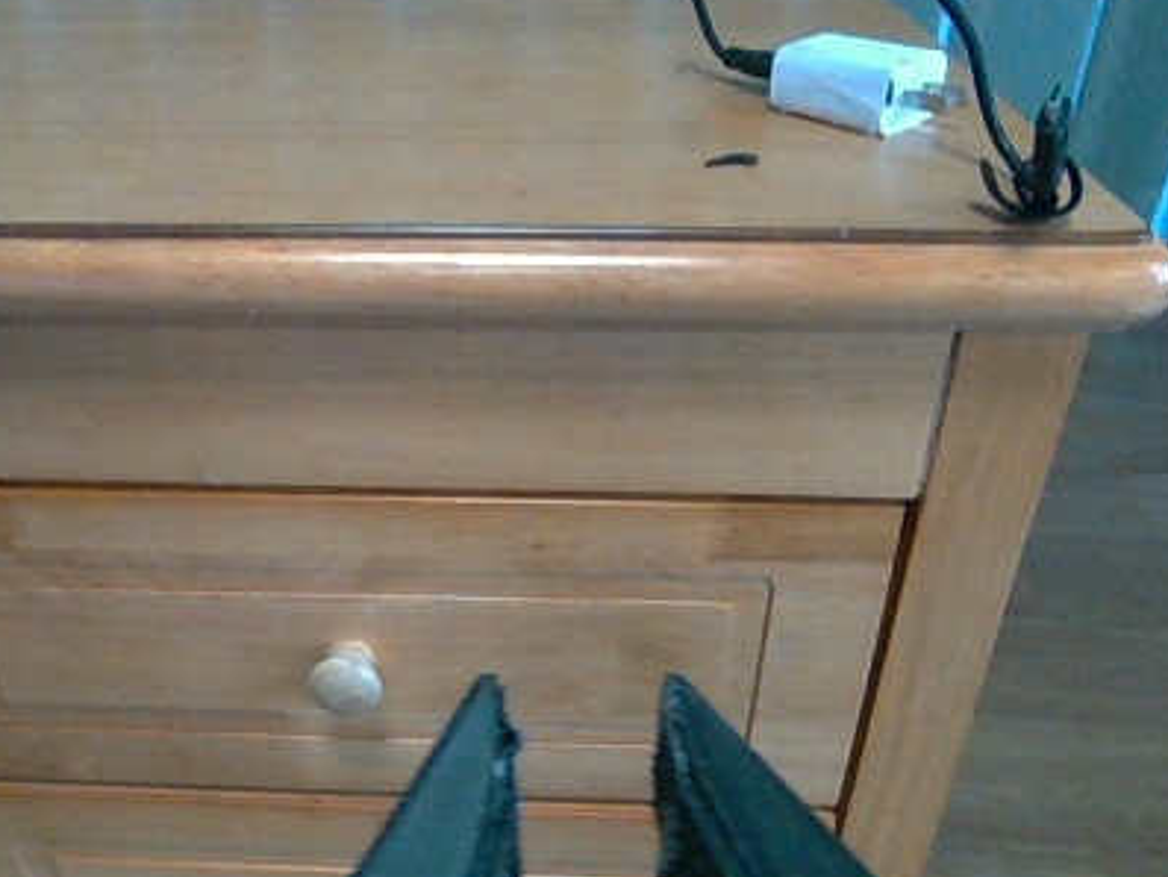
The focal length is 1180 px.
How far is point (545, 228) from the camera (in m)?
0.324
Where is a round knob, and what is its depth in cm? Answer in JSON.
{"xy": [348, 684], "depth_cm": 40.2}
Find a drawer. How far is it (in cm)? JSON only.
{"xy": [48, 634], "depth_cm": 42.7}
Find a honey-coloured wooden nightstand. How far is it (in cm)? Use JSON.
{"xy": [172, 369], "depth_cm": 35.9}
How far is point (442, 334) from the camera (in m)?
0.346
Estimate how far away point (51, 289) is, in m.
0.333
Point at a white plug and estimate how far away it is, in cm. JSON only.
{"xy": [863, 86], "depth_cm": 38.3}
